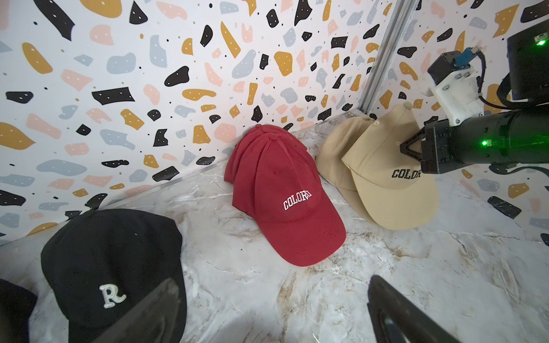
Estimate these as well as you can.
**Question:** If someone crossed the corner tan cap seen at 397,192 over to the gripper's opposite side, would it move right or left as seen by the camera?
**Answer:** left

**Question:** Ranking the objects by how close they appear to the image's bottom edge, closest first, does the black cap seen at 111,255 rank above the red cap seen at 279,193?
**Answer:** yes

**Question:** If the image were mistakenly rotated a full 360 degrees, which side of centre would the corner tan cap seen at 397,192 land on, left or right?
**Answer:** right

**Question:** Taking image rows numbered from the top, is the row of the black cap seen at 111,255 minus the row of the corner tan cap seen at 397,192 positive or negative?
**Answer:** positive

**Question:** Suppose the red cap seen at 279,193 stays put and the black cap seen at 111,255 gets nudged away from it. Seen from the camera, does the black cap seen at 111,255 slide left or right?
**Answer:** left

**Question:** If the camera image were flipped horizontally, on which side of the black cap seen at 111,255 would the red cap seen at 279,193 appear, left or right?
**Answer:** left

